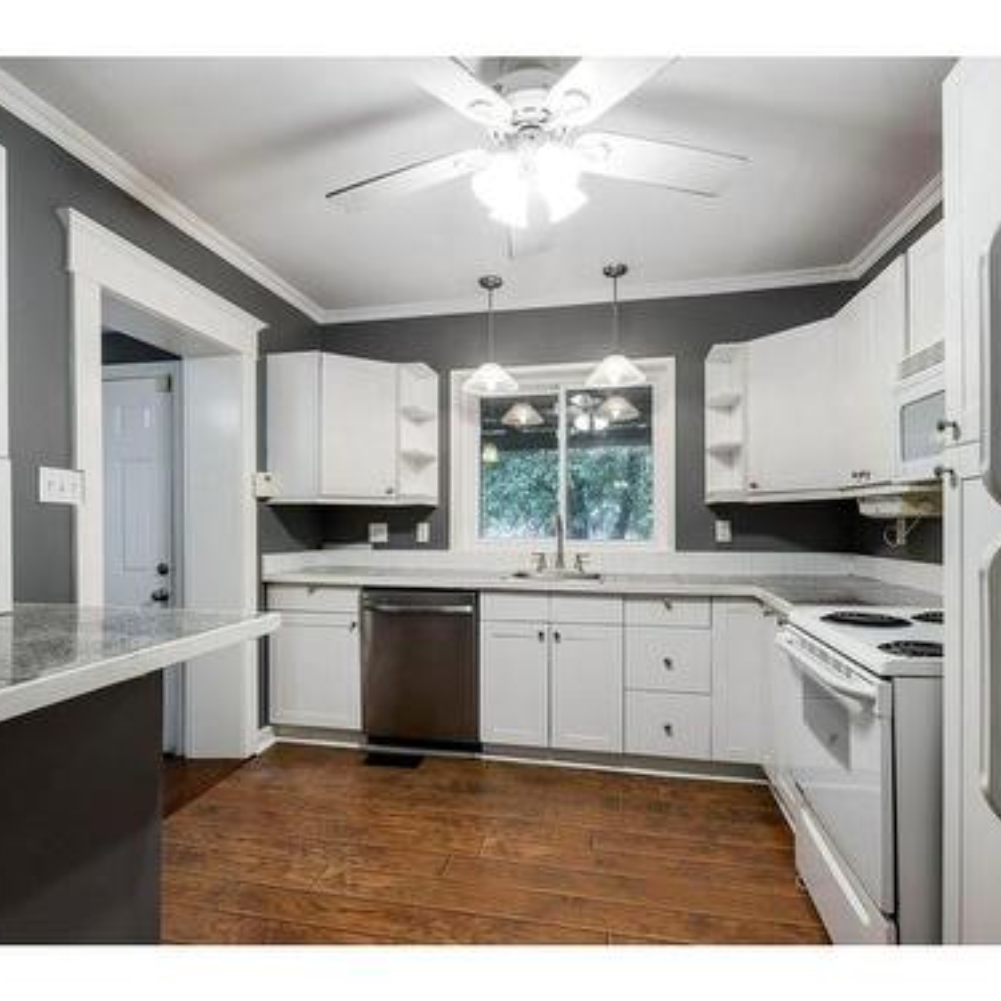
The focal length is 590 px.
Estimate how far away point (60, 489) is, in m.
1.917
